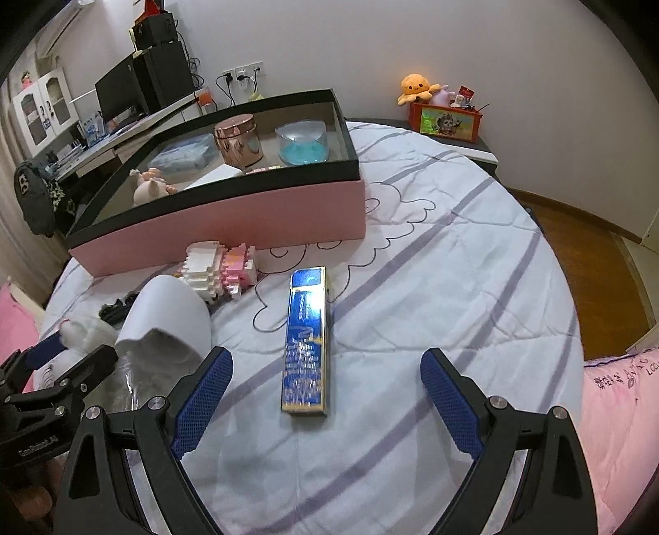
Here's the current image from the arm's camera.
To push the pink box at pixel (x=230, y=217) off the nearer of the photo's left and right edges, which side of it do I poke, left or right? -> Right
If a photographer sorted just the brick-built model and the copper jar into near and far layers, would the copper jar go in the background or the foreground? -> The background
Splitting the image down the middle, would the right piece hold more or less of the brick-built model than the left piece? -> Less
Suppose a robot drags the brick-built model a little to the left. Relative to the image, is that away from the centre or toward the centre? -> Away from the centre
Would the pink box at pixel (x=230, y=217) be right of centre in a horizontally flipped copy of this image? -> Yes
